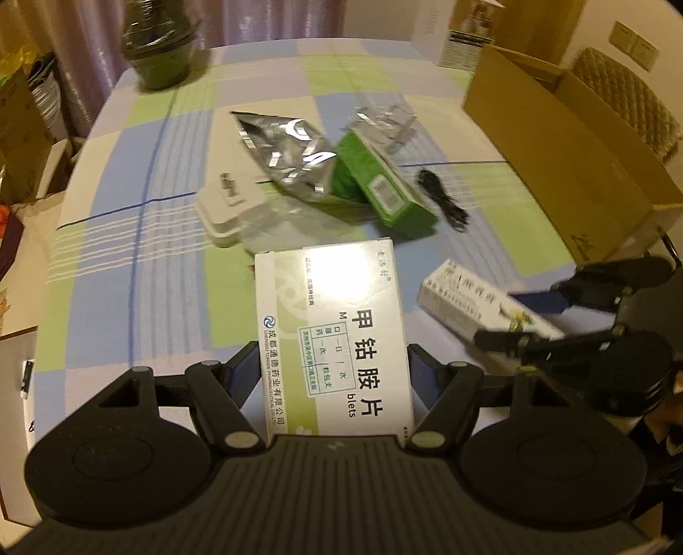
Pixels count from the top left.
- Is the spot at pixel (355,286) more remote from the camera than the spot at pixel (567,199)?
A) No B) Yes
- A) No
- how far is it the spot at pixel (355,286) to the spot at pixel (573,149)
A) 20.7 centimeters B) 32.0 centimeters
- B) 32.0 centimeters
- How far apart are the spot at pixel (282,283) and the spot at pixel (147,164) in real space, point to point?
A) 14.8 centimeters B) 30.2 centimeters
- B) 30.2 centimeters
